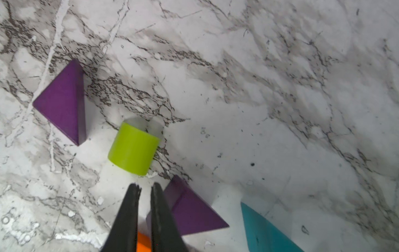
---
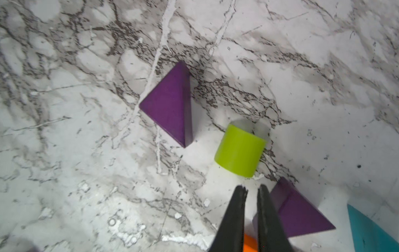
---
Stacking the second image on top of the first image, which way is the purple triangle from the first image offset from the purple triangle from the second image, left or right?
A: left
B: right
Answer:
A
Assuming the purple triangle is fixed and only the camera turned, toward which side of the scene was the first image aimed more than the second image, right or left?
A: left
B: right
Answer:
B
